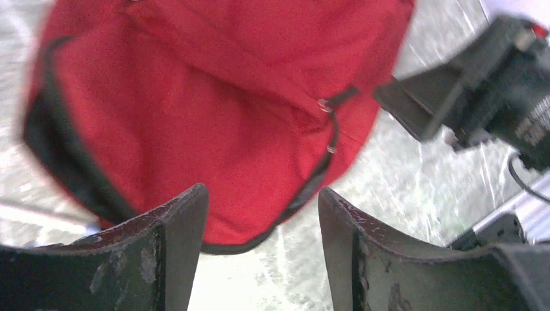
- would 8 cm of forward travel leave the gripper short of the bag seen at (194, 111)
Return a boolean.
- true
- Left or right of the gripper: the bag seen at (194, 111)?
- left
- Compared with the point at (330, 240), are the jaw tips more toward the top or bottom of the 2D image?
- top
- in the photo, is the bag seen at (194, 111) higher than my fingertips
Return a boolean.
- true
